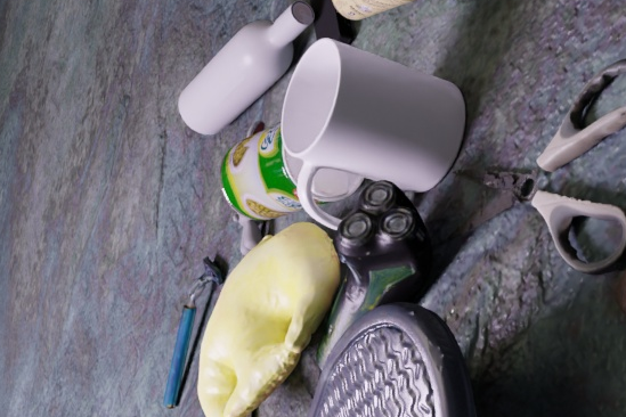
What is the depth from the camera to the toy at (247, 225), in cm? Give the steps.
Opposite edges: (251, 127), (252, 249)
Physical size parallel to the image plane ≈ 10.2 cm
Apparent size = √((252 - 251)² + (249 - 127)²) = 122 px
Focal length ≈ 1050 px
Depth = focal length × physical size / apparent size = 1050 × 10.2 / 122 = 87.8 cm
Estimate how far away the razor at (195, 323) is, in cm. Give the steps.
Opposite edges: (217, 256), (163, 405)
Physical size parallel to the image plane ≈ 14.4 cm
Apparent size = √((217 - 163)² + (405 - 256)²) = 158 px
Depth = focal length × physical size / apparent size = 1050 × 14.4 / 158 = 95.7 cm
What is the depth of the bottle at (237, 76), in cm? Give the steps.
Opposite edges: (187, 126), (309, 5)
Physical size parallel to the image plane ≈ 15.0 cm
Apparent size = √((309 - 187)² + (126 - 5)²) = 172 px
Depth = focal length × physical size / apparent size = 1050 × 15.0 / 172 = 91.6 cm
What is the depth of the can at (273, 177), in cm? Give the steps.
Opposite edges: (234, 210), (360, 176)
Physical size parallel to the image plane ≈ 9.7 cm
Apparent size = √((360 - 234)² + (210 - 176)²) = 131 px
Depth = focal length × physical size / apparent size = 1050 × 9.7 / 131 = 77.7 cm
